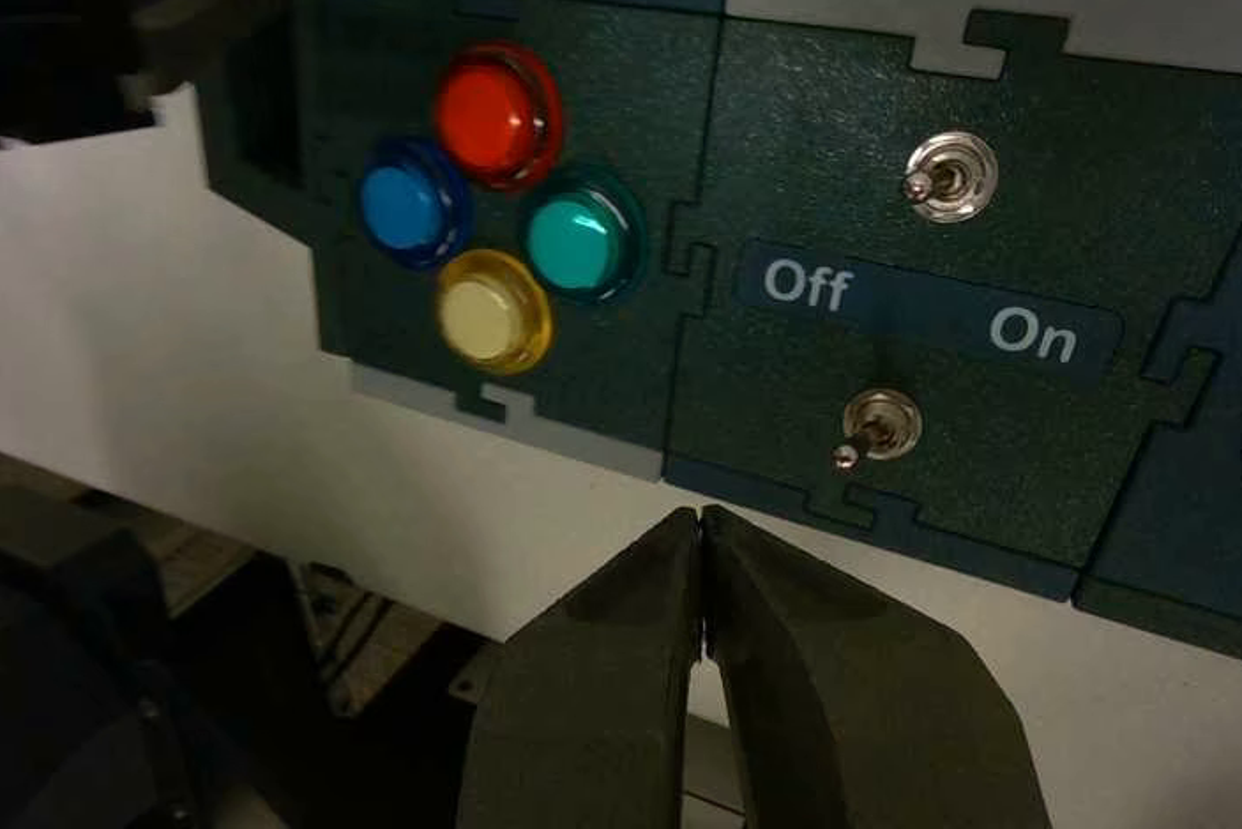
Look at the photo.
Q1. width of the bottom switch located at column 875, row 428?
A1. Side to side, the width of the bottom switch located at column 875, row 428 is about 2 cm.

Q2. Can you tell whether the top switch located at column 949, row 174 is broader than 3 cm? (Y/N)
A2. N

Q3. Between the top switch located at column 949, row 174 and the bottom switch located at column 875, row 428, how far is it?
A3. The distance separating the bottom switch located at column 875, row 428 and the top switch located at column 949, row 174 is roughly 6 cm.

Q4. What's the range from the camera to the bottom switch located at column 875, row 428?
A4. The depth of the bottom switch located at column 875, row 428 is 17 cm.

